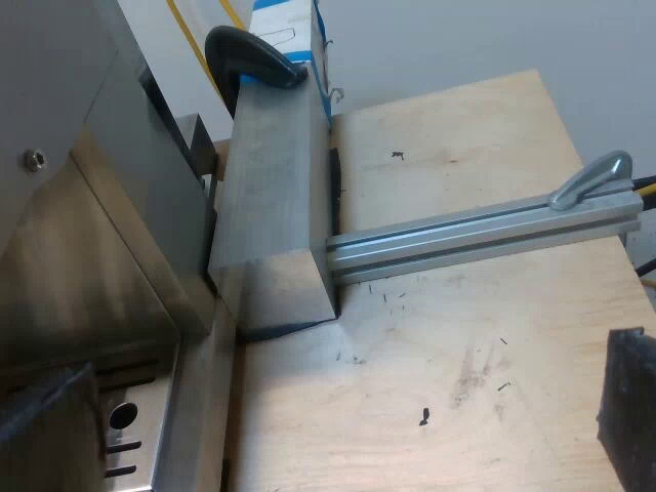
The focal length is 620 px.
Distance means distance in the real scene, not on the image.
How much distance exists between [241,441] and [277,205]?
174 mm

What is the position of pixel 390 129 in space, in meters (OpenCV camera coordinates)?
(0.055, -0.135, 0.662)

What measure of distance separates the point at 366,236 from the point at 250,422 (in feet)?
0.56

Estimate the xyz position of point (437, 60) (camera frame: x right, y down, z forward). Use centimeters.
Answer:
(16.6, -32.8, 105.0)

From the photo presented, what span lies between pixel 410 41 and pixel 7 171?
86.5 cm

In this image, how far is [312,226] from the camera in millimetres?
463

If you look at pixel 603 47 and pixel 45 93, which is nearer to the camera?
pixel 45 93

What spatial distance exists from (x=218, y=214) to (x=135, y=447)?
7.26 inches

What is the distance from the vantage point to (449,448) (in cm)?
39.2

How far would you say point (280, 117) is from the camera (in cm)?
57.5

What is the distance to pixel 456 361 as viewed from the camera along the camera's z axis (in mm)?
436

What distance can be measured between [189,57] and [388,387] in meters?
0.91

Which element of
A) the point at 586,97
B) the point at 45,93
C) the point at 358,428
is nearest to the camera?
the point at 45,93

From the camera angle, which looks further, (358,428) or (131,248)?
(358,428)

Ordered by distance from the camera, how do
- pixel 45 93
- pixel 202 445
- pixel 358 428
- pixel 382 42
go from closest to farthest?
pixel 45 93
pixel 202 445
pixel 358 428
pixel 382 42

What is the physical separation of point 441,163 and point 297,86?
0.16m

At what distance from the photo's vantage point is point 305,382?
1.489 ft

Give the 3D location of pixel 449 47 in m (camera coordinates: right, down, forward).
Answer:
(0.184, -0.346, 1.037)

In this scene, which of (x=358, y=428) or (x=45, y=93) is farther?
(x=358, y=428)

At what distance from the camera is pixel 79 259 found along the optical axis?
1.283 feet

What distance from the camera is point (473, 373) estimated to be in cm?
42.6

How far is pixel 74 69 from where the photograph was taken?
0.34 m

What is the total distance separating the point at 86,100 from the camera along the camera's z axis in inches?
13.53
